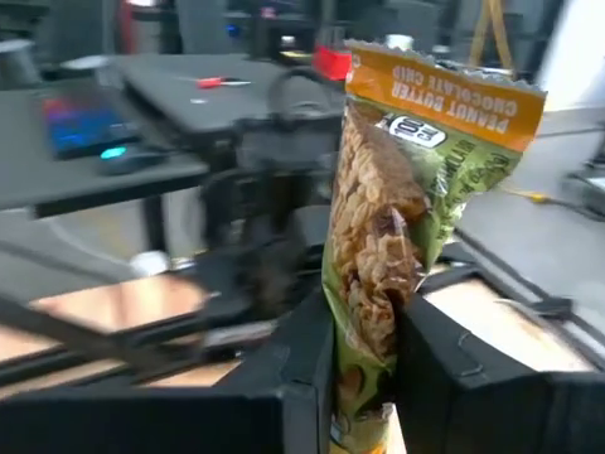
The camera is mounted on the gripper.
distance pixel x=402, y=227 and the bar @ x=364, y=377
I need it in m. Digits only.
0.033
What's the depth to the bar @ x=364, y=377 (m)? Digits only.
0.086
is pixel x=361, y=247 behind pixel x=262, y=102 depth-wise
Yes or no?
No
